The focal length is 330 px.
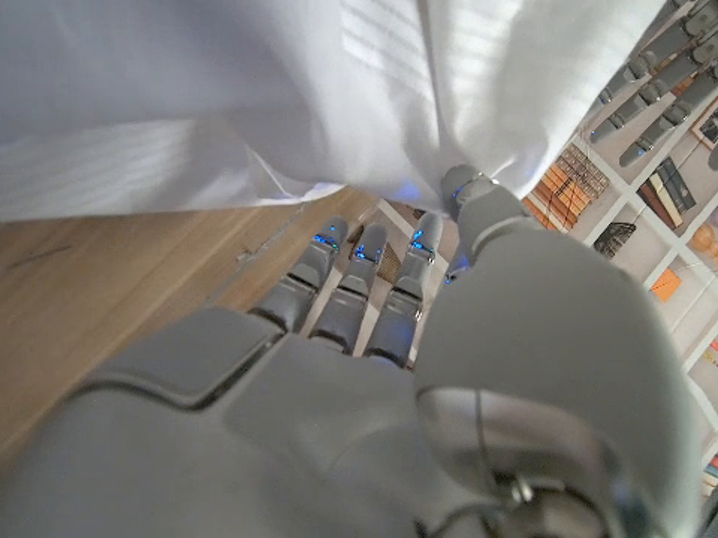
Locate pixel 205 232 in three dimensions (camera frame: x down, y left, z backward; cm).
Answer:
(-2.3, 10.5, -24.6)

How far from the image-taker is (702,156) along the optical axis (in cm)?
60.6

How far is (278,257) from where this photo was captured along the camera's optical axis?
1.403ft

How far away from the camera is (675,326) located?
587mm

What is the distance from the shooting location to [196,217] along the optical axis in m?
0.223

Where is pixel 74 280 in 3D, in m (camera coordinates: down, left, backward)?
(0.006, 0.141, -0.185)

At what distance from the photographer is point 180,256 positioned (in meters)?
0.245

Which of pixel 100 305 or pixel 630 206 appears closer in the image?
pixel 100 305

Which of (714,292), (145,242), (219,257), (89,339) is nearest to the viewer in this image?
(145,242)

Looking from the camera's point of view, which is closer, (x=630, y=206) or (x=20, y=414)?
(x=20, y=414)

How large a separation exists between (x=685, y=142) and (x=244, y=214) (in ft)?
2.782

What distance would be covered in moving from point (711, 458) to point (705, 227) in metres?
0.426

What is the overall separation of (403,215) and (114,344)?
467mm

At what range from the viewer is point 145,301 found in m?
0.254

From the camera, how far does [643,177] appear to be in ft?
1.999

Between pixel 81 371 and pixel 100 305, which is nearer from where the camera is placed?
pixel 100 305

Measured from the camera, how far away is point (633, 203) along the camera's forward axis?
0.606 meters

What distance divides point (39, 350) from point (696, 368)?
93.6 centimetres

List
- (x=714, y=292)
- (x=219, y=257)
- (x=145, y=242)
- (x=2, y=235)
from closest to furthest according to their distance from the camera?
(x=2, y=235), (x=145, y=242), (x=219, y=257), (x=714, y=292)

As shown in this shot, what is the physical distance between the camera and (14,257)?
150 mm

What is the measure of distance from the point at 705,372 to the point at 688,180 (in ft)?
1.179

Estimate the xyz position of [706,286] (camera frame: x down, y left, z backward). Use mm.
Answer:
(31, -697, -588)

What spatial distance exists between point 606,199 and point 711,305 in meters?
0.290
